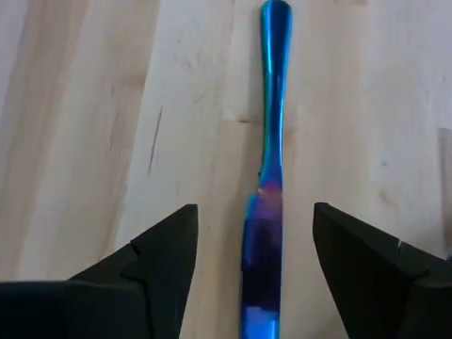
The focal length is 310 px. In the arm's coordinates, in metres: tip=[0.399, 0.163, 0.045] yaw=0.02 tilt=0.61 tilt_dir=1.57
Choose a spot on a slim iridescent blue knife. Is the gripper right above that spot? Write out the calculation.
Slim iridescent blue knife: pixel (266, 198)
Going straight down, the gripper lands at: (252, 227)
Gap right in the picture: about 0.007 m
Gap up in the picture: about 0.016 m
Picture right, in the arm's axes = (cos(yaw), sin(yaw)) = (cos(0.02), sin(0.02)) = (1.000, 0.020)
Picture up, in the arm's axes = (-sin(yaw), cos(yaw)) = (-0.020, 1.000)
Move = gap right * picture right + gap up * picture up = 0.007 * (1.000, 0.020) + 0.016 * (-0.020, 1.000) = (0.007, 0.016) m
Target = tip + move = (0.399, 0.163) + (0.007, 0.016) = (0.406, 0.179) m
Length of the move = sqrt(0.007^2 + 0.016^2) = 0.017 m
Lined up (within 0.02 m)? 0.017 < 0.02, so yes
